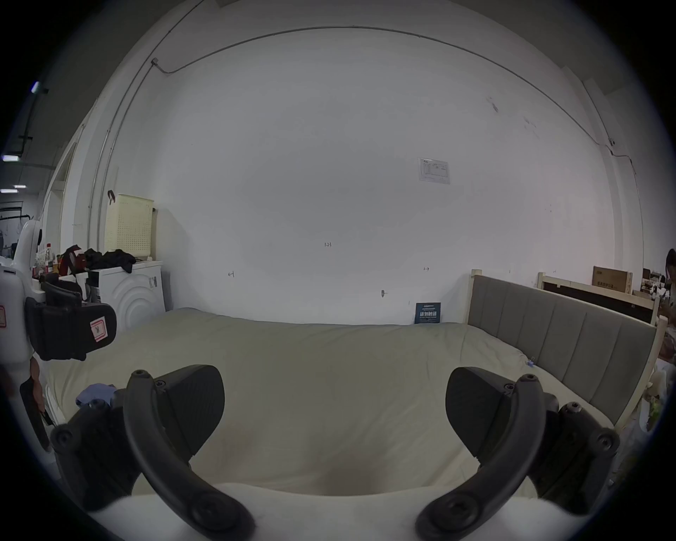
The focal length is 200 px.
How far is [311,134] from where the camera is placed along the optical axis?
1.092 meters

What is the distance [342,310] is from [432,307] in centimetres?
57.9

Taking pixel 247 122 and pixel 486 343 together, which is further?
pixel 247 122

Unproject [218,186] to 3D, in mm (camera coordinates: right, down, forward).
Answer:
(-821, -579, 1144)

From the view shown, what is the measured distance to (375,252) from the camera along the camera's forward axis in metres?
1.161

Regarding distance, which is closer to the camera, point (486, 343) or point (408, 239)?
point (486, 343)

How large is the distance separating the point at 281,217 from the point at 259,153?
1.607ft

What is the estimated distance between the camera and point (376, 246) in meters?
1.157

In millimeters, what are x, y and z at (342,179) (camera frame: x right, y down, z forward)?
(23, -546, 1123)

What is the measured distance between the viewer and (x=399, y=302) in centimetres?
118.4

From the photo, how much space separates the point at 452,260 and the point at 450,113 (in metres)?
1.116

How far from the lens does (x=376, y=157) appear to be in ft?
3.611

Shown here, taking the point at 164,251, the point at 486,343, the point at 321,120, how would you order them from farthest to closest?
the point at 164,251
the point at 321,120
the point at 486,343

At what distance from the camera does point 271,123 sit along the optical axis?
1.084 m

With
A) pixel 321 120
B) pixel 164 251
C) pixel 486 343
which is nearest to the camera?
pixel 486 343

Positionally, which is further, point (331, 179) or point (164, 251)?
point (164, 251)

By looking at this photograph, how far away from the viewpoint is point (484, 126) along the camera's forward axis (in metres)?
1.016

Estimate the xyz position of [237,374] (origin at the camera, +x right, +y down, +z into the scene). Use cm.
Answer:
(-34.7, 35.7, 57.5)

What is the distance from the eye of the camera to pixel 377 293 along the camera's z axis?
1.182 m

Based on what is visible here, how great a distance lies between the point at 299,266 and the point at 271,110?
113.9 cm

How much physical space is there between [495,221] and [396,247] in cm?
79.3

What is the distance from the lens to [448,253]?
3.761 ft

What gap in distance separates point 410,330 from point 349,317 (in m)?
0.372
